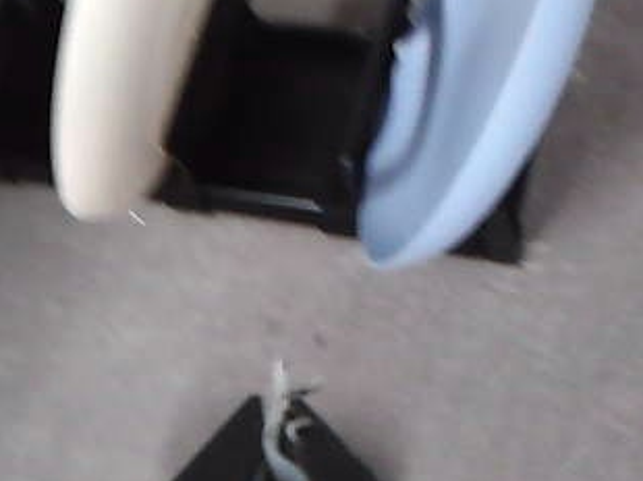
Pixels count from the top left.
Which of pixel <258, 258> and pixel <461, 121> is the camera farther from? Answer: pixel <258, 258>
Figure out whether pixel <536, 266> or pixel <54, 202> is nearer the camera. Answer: pixel <536, 266>
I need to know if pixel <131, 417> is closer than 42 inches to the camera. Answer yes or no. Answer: yes
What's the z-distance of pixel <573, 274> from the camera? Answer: about 17.5 inches
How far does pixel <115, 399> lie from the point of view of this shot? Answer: about 18.7 inches
